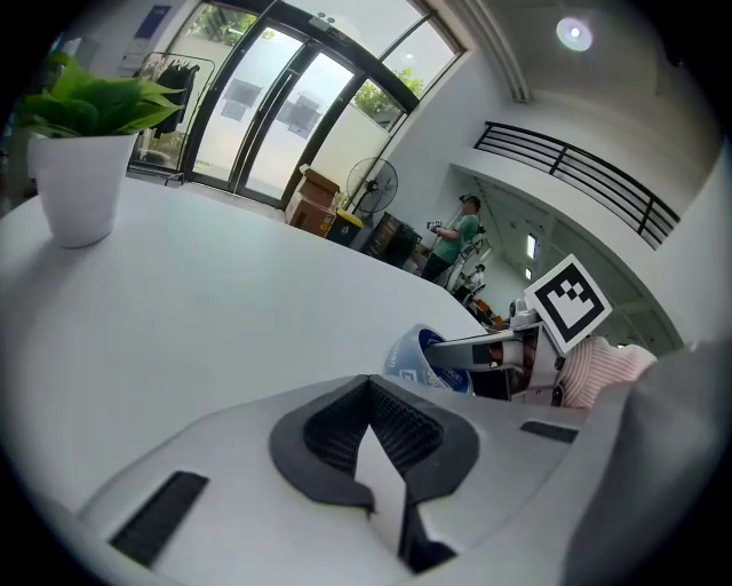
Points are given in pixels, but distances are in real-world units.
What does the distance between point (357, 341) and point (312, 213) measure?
2013 millimetres

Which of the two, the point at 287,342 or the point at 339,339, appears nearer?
the point at 287,342

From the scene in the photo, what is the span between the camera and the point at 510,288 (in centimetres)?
487.8

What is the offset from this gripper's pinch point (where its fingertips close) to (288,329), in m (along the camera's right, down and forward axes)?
(-0.084, -0.018, 0.049)

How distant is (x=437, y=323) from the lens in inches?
15.32

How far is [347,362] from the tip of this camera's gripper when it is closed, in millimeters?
69

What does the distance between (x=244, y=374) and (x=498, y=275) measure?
23.058 ft

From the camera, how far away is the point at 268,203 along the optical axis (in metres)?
2.187

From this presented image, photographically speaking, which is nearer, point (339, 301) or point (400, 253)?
point (339, 301)

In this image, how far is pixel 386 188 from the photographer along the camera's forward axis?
244.6 cm

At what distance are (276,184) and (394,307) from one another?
2.716m

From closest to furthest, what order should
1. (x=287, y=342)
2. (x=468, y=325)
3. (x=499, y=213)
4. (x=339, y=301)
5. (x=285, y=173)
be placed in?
(x=287, y=342)
(x=339, y=301)
(x=468, y=325)
(x=285, y=173)
(x=499, y=213)

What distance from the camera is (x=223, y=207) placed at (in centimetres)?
23.1

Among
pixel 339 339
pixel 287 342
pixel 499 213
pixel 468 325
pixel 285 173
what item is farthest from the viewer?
pixel 499 213

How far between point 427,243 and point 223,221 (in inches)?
156.13

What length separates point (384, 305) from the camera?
30.9cm

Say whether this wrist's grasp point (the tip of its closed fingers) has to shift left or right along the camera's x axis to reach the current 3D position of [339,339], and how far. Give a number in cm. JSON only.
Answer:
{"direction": "left", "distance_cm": 3.8}

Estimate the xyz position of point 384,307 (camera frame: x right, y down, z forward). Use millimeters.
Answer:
(33, 26, 303)

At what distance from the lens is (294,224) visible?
1867mm

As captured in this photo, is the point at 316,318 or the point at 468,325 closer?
the point at 316,318

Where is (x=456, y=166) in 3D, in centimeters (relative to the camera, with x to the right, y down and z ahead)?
(162.5, -225.9, 248.4)

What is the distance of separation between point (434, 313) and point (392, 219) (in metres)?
2.320

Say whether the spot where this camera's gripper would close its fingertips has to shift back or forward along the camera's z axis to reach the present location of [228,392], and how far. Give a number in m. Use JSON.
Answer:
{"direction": "back", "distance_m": 0.021}

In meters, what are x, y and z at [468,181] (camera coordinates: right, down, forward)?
(2.101, -2.288, 2.893)

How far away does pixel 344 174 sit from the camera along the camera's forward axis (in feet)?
7.758

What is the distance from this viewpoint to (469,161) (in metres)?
2.257

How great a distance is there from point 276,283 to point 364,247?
2764mm
